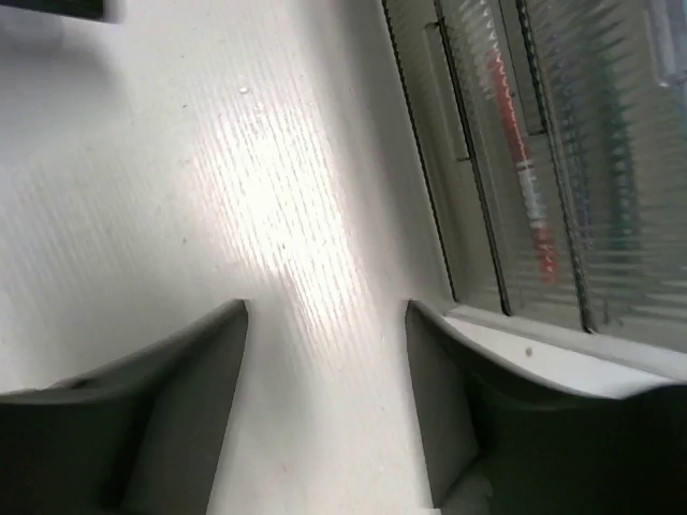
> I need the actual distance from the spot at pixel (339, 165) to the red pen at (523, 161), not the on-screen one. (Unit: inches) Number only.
4.2
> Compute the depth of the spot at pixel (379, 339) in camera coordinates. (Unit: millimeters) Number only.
260
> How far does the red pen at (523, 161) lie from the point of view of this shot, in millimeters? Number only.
186
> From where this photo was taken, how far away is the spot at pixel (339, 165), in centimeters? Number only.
25.0
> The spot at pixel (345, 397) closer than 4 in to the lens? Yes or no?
No.
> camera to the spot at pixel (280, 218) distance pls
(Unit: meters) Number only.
0.241
